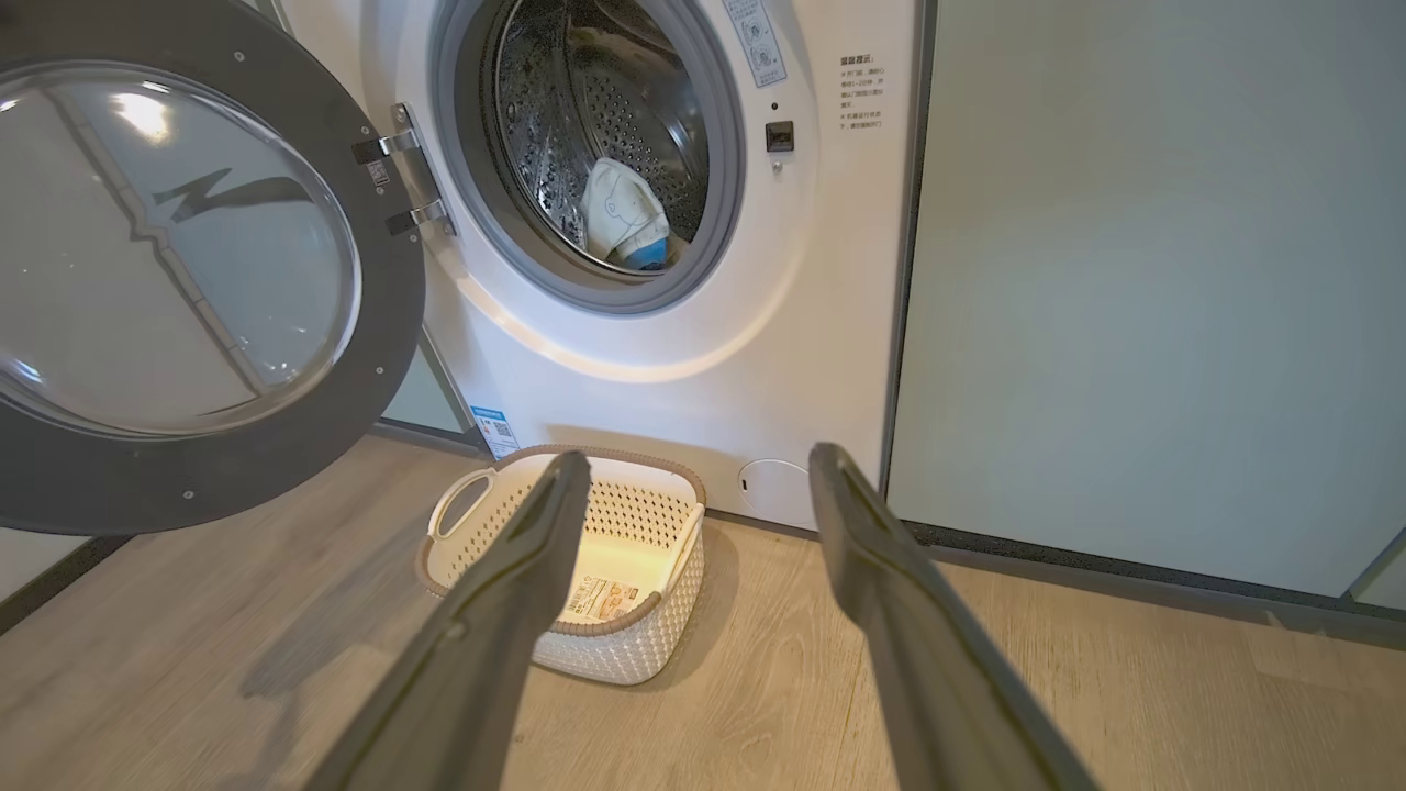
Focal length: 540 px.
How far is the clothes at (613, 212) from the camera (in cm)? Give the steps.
Actual span ~ 11.2 cm
Opposite edges: (582, 209), (667, 219)
Span in the image = sqrt((667 - 582)**2 + (219 - 209)**2) = 86 px
Distance from the camera = focal length * actual span / span in the image = 540 * 11.2 / 86 = 70.3 cm
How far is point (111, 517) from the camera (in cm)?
42.7
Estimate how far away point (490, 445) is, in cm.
86.6
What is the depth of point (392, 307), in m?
0.58
